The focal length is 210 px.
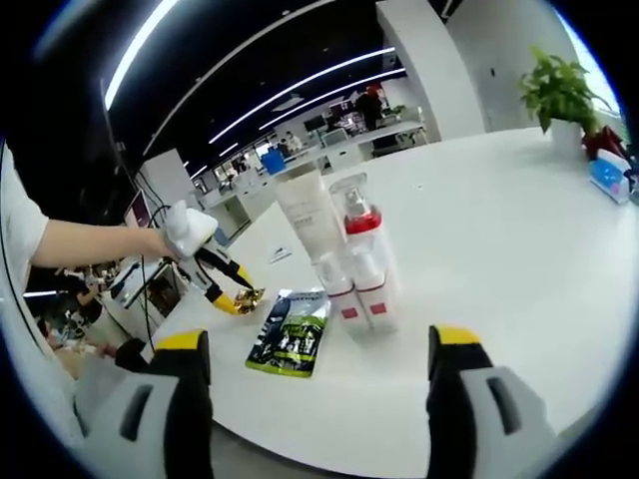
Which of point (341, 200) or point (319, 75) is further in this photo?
point (319, 75)

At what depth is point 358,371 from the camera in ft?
0.61

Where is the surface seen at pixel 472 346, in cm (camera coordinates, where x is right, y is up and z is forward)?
(7.5, -5.3, 7.1)

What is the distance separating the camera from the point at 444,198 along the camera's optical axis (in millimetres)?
404

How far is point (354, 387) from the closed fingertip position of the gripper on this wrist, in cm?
10.9

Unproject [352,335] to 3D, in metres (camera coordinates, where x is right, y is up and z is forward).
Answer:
(0.042, -0.118, 0.231)

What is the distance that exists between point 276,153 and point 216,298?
2.92 meters

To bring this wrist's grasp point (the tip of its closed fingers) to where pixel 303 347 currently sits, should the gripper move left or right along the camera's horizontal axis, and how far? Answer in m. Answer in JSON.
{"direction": "left", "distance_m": 0.030}

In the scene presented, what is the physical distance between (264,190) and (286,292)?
105.36 inches

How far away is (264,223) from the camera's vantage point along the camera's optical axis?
84.1cm

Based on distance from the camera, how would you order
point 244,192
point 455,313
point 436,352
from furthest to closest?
1. point 244,192
2. point 455,313
3. point 436,352

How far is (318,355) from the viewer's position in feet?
0.74

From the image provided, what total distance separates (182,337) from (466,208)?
45.6 centimetres

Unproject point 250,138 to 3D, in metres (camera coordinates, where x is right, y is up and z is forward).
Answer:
(-1.833, 2.704, 4.996)

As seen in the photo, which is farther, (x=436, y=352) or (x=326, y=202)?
(x=326, y=202)

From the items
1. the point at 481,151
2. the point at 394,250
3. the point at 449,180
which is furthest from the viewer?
the point at 481,151

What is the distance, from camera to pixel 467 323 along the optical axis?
16.8 centimetres

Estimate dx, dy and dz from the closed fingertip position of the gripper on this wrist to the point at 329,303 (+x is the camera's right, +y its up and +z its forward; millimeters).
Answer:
(6, -40, 166)

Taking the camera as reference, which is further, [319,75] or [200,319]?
[319,75]

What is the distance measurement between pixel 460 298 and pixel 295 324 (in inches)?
8.86

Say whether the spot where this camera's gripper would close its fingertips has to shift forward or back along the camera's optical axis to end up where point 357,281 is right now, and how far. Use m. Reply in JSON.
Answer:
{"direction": "forward", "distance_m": 0.055}

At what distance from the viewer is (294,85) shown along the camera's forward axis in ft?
12.19

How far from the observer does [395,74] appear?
370.8 centimetres

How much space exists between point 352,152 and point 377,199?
74.43 inches

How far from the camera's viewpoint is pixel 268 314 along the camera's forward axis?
333 mm

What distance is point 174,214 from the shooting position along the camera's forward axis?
9.67 inches

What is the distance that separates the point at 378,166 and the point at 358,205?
0.77m
